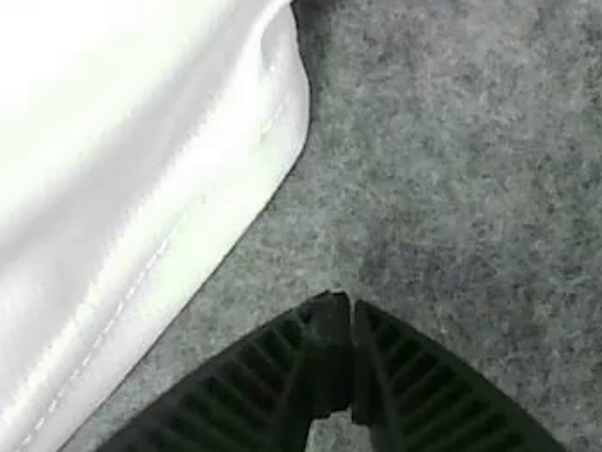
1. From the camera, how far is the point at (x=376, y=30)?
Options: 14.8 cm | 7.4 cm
14.8 cm
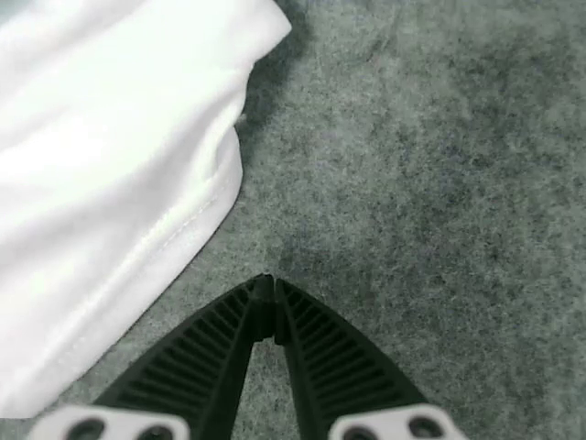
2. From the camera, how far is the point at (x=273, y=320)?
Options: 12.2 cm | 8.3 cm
12.2 cm
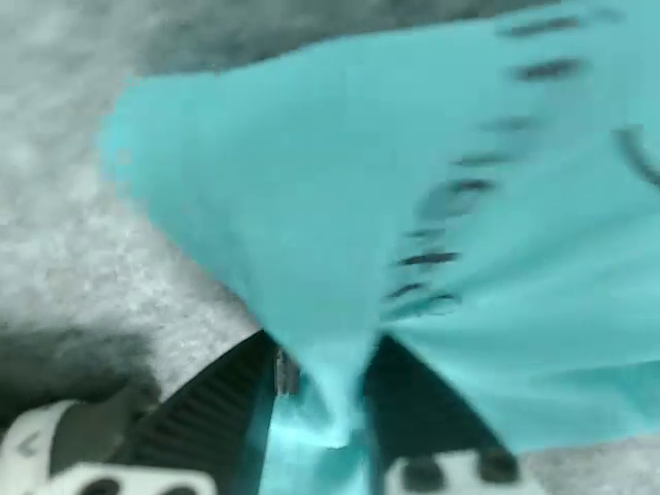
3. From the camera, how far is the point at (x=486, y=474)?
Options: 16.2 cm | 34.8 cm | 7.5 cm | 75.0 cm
7.5 cm
